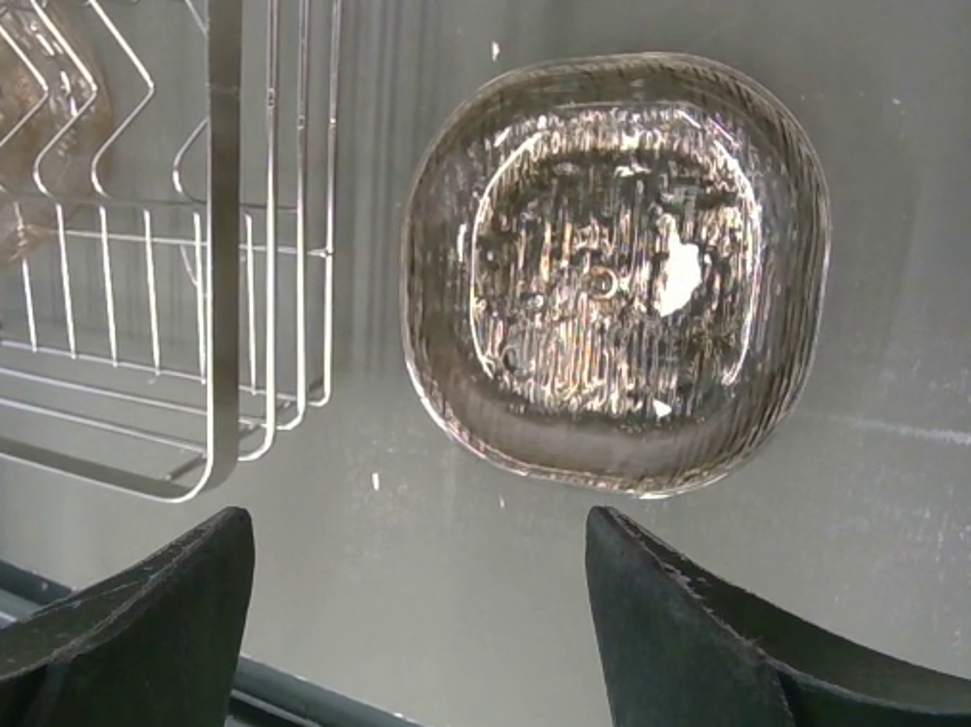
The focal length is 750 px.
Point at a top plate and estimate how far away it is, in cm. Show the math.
Location: (618, 231)
Edge pixels: (573, 482), (651, 54)
Size in the image = sqrt((651 - 573)**2 + (482 - 54)**2) = 435 px
True size ~ 14.9 cm
Depth = focal length * true size / size in the image = 750 * 14.9 / 435 = 25.7 cm
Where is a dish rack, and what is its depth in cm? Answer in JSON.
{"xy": [144, 357], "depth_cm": 39.6}
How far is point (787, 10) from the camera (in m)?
0.24
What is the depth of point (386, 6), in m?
0.30
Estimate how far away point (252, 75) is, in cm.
33.4
